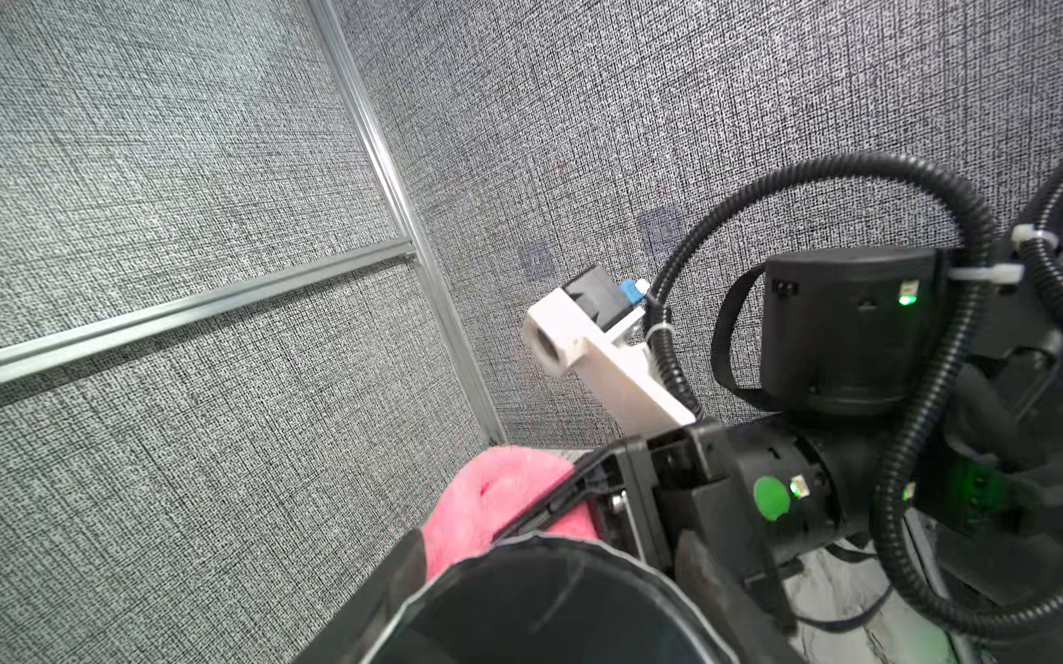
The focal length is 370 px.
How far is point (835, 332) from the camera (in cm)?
15.5
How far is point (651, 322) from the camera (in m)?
0.190
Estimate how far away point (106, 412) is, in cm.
43.1
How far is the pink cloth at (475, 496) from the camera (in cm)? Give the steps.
Real size: about 2.7 cm
Endpoints: (456, 476), (503, 525)
Size in the image = sqrt((503 - 456)^2 + (525 - 476)^2) = 68 px
Distance = focal length * real size / size in the image = 370 * 2.7 / 68 = 14.7 cm
